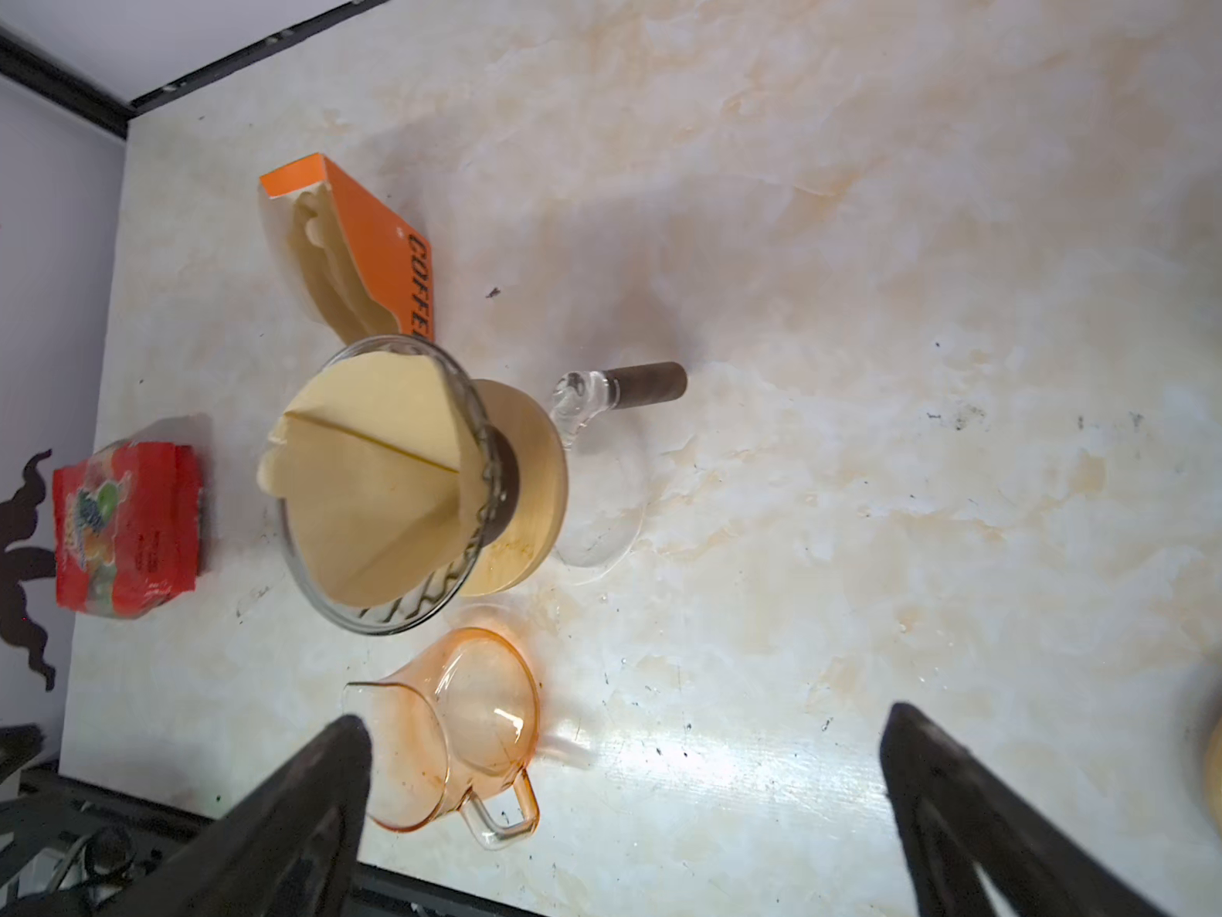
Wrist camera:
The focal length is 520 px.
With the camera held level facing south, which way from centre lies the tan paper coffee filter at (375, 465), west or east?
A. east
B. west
A.
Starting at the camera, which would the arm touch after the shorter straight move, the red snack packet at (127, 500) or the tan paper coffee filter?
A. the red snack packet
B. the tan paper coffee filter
B.
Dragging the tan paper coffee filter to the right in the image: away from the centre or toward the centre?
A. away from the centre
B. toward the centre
B.
